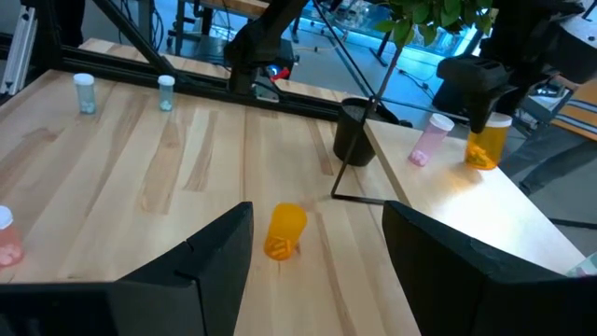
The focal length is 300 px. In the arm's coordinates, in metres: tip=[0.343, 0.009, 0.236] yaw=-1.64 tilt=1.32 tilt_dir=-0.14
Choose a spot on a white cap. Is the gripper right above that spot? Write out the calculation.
White cap: at (440, 120)
Going straight down, the gripper lands: below the image
Gap right in the image ~ 0.169 m
Gap up in the image ~ 0.229 m
Image right, in the arm's axes = (cos(yaw), sin(yaw)) = (cos(-1.64), sin(-1.64)) = (-0.069, -0.998)
Image up, in the arm's axes = (-sin(yaw), cos(yaw)) = (0.998, -0.069)
Move = gap right * image right + gap up * image up = 0.169 * (-0.069, -0.998) + 0.229 * (0.998, -0.069) = (0.217, -0.184) m
New position = tip + move = (0.343, 0.009) + (0.217, -0.184) = (0.560, -0.175) m
Distance to move = sqrt(0.217**2 + (-0.184)**2) = 0.285 m
Lined up (within 0.02 m)? 0.285 >= 0.02, so no
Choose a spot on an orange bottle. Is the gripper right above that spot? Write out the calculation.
Orange bottle: at (289, 216)
Going straight down, the gripper lands: below the image
Gap right in the image ~ 0.029 m
Gap up in the image ~ 0.183 m
Image right, in the arm's axes = (cos(yaw), sin(yaw)) = (cos(-1.64), sin(-1.64)) = (-0.069, -0.998)
Image up, in the arm's axes = (-sin(yaw), cos(yaw)) = (0.998, -0.069)
Move = gap right * image right + gap up * image up = 0.029 * (-0.069, -0.998) + 0.183 * (0.998, -0.069) = (0.181, -0.042) m
New position = tip + move = (0.343, 0.009) + (0.181, -0.042) = (0.524, -0.033) m
Distance to move = sqrt(0.181**2 + (-0.042)**2) = 0.186 m
Lined up (within 0.02 m)? 0.186 >= 0.02, so no
